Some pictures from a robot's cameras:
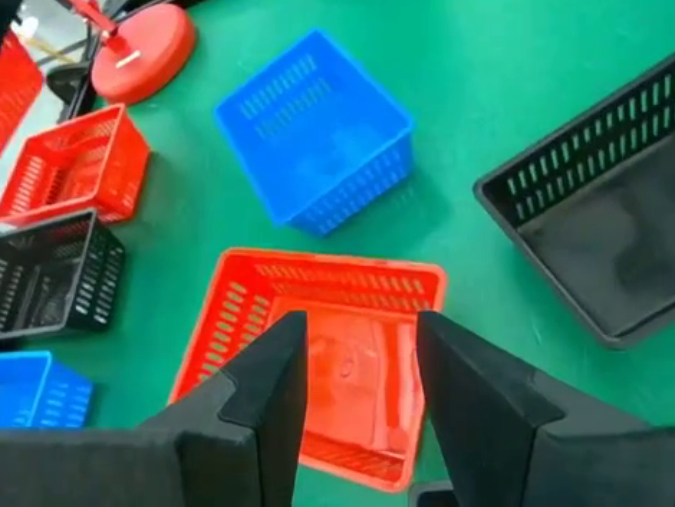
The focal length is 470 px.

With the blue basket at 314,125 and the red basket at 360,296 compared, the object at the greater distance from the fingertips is the blue basket.
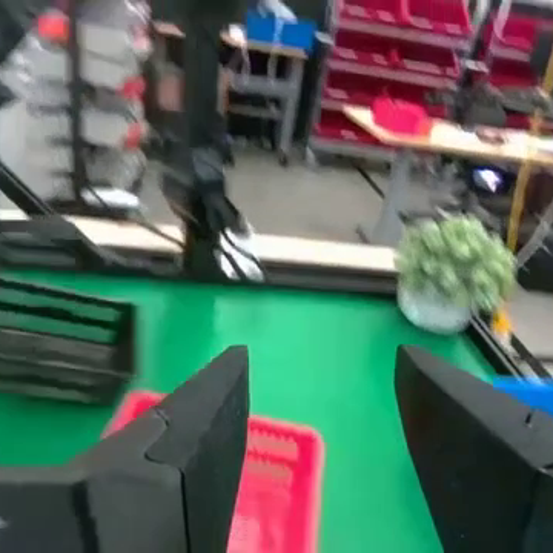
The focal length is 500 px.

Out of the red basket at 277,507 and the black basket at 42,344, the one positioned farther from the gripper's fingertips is the black basket.
